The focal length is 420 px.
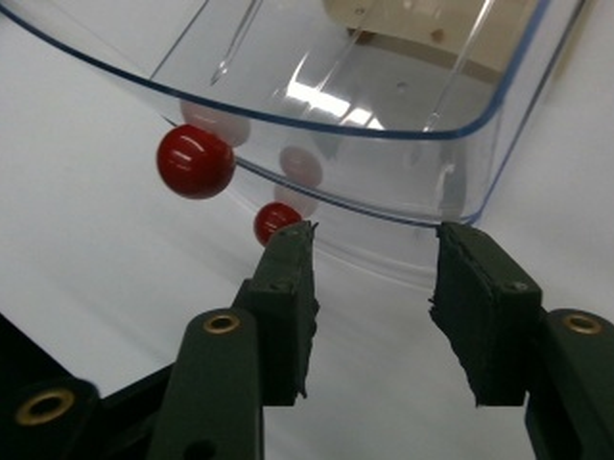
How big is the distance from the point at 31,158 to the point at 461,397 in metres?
0.246

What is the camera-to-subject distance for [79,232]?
0.207 m

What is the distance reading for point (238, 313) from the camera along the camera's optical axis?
0.073 m

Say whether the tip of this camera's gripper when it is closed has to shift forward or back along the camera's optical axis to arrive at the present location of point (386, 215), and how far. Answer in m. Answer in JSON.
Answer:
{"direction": "forward", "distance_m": 0.068}

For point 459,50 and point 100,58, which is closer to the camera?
point 459,50

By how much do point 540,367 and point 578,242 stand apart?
11.3cm

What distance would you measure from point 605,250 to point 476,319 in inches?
4.50

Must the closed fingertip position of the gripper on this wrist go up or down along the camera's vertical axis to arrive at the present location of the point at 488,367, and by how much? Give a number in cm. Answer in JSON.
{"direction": "down", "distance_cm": 1.9}

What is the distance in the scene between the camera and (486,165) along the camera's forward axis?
0.182 m

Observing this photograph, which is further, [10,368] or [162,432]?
[10,368]

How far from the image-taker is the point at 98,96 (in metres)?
0.255

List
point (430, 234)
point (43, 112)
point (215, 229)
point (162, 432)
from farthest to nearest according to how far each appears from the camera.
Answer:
point (43, 112) → point (215, 229) → point (430, 234) → point (162, 432)

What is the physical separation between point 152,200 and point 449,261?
16.1cm

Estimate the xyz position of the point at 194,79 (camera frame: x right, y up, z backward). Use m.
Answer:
(-0.064, 0.087, -0.247)

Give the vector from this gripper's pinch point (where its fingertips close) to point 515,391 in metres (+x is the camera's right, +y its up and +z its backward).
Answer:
(0.020, -0.024, 0.037)

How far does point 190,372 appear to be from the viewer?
60 millimetres

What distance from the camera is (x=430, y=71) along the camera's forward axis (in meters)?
0.216

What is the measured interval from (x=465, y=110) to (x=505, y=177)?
0.142ft

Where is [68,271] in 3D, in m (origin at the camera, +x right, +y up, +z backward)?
(-0.107, -0.019, -0.197)

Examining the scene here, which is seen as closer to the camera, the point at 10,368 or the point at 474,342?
the point at 474,342

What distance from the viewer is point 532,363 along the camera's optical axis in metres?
0.071

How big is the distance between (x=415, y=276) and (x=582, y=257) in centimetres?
6.5

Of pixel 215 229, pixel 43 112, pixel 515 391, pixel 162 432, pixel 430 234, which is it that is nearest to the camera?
pixel 162 432

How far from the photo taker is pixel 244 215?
0.194 m

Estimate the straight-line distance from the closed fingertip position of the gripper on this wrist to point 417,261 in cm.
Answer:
6.1

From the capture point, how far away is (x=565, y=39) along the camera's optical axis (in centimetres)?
21.2

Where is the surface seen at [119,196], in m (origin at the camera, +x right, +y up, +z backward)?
(-0.092, 0.017, -0.214)
